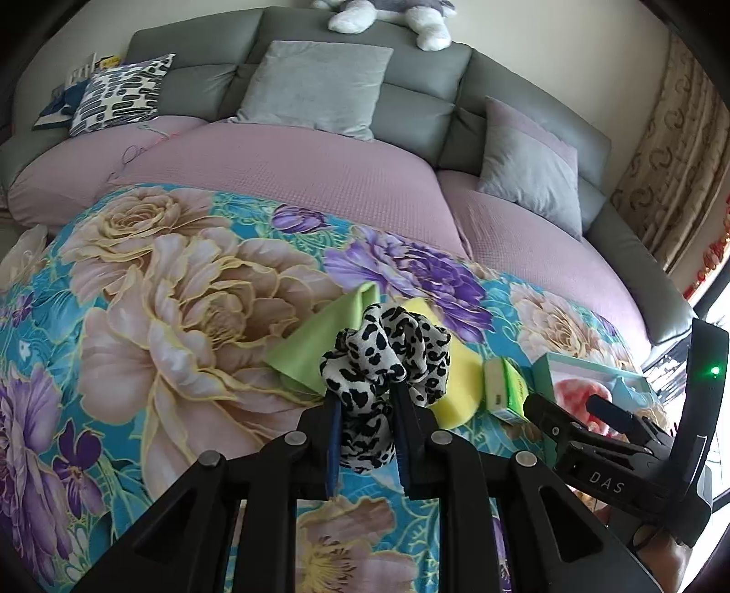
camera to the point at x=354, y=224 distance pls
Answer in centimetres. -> approx. 36.2 cm
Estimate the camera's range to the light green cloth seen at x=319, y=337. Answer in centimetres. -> approx. 18.6 cm
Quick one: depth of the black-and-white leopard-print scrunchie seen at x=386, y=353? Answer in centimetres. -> approx. 11.0 cm
